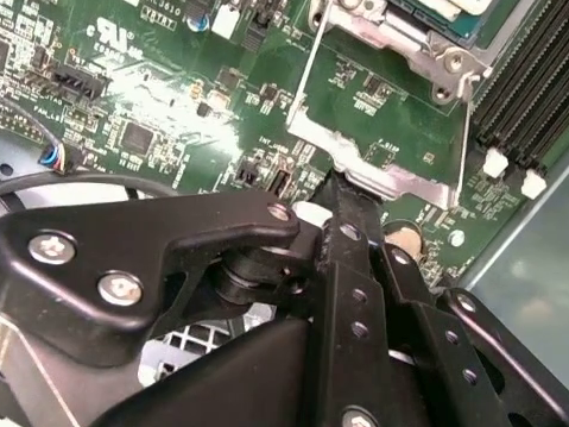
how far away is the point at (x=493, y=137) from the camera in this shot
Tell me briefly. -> Close to 18.2 cm.
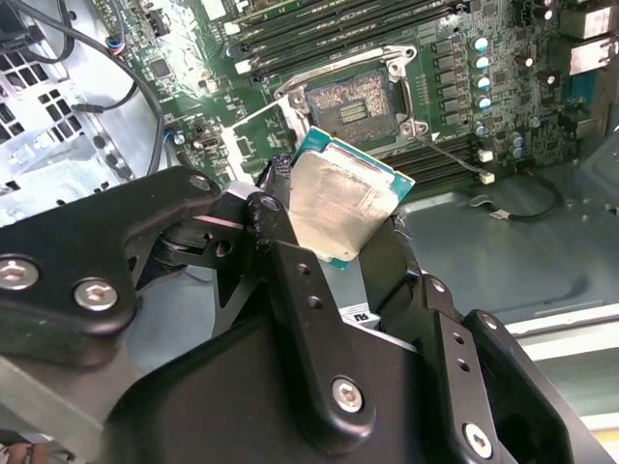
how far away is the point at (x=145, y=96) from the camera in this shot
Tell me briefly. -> Close to 27.2 cm.
